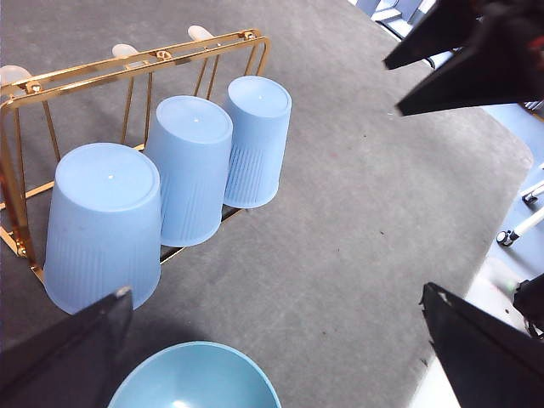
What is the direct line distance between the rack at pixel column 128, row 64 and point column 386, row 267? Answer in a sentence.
Point column 386, row 267 lies at a distance from the rack at pixel column 128, row 64 of about 14.0 inches.
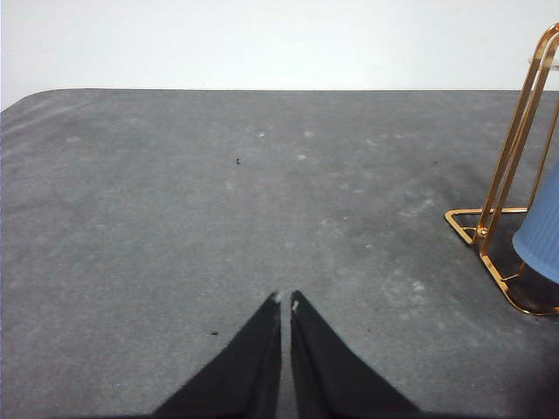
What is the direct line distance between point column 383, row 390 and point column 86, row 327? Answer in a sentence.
Point column 86, row 327 lies at a distance from point column 383, row 390 of about 9.5 inches.
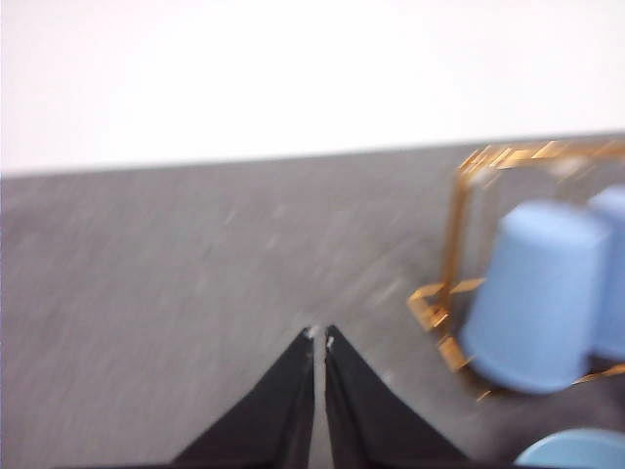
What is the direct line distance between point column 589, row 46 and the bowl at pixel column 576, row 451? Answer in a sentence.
The bowl at pixel column 576, row 451 lies at a distance from point column 589, row 46 of about 29.5 inches.
